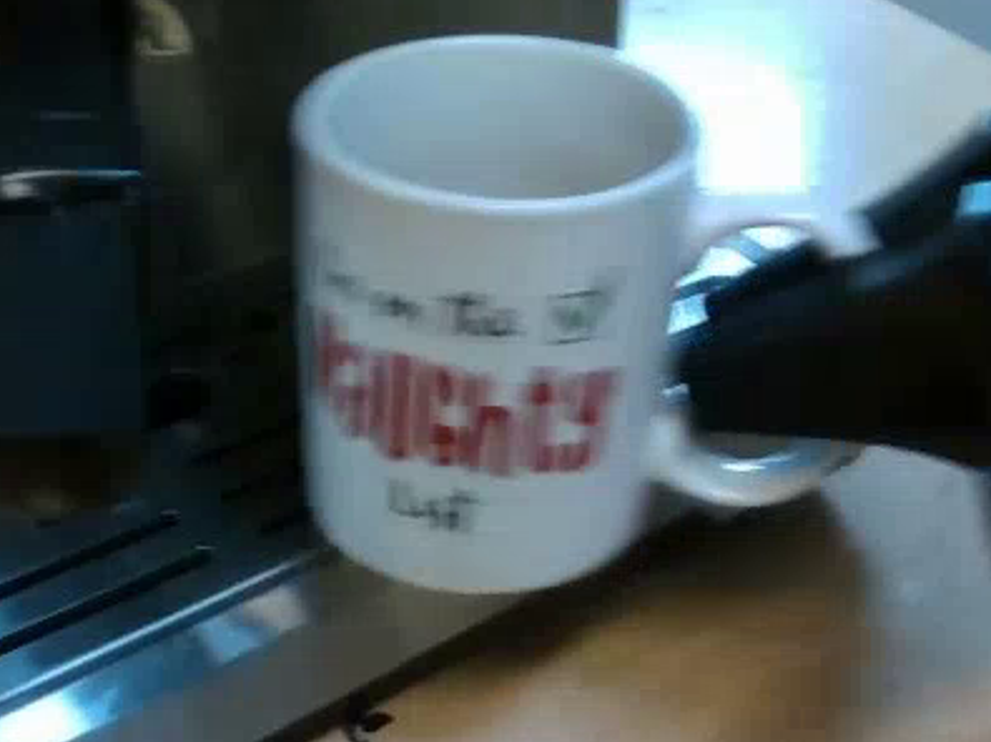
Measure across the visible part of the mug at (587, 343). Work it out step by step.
True size: about 11.4 cm
Endpoints: (578, 45), (595, 568)
Size in pixels = sqrt((595 - 578)^2 + (568 - 45)^2) = 523 px
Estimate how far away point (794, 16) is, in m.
0.726
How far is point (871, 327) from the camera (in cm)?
28.8
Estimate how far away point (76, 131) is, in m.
0.213
